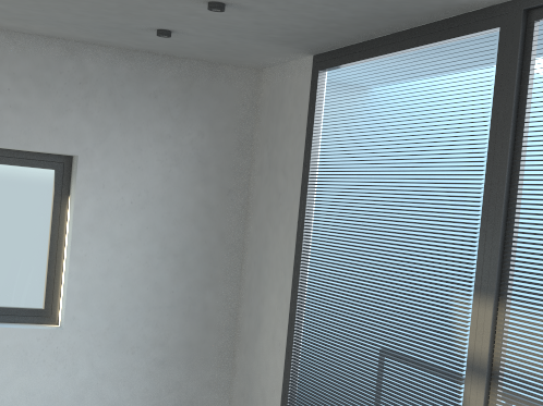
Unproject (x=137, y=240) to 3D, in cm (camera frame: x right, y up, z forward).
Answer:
(-86, -24, 627)

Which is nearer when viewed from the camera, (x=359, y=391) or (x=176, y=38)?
(x=359, y=391)

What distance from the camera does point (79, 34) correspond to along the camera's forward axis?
19.0 ft

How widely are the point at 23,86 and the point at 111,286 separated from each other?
1.36 m

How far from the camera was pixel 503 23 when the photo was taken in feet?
12.8

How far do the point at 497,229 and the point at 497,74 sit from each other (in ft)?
2.08

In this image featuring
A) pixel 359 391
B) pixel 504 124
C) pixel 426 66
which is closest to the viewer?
pixel 504 124

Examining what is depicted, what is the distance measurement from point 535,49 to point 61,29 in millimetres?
3006

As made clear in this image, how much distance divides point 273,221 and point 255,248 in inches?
12.8

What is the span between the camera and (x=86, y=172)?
614 centimetres

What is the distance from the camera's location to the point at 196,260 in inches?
253

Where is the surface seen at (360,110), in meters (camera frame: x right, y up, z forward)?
(0.47, 0.49, 5.09)

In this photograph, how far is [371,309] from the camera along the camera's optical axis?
4.72 m

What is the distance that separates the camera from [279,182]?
6014 mm

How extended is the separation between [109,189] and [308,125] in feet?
4.57

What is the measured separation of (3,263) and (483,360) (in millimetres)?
3483

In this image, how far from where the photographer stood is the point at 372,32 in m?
4.83

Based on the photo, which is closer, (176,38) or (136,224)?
(176,38)

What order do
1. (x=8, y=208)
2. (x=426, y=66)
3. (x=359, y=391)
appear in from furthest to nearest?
(x=8, y=208), (x=359, y=391), (x=426, y=66)

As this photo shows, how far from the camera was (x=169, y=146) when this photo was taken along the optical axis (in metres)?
6.33

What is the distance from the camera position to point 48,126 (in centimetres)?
605

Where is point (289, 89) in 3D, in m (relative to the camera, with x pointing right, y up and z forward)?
(0.11, 0.70, 6.00)

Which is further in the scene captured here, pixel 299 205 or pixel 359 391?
pixel 299 205
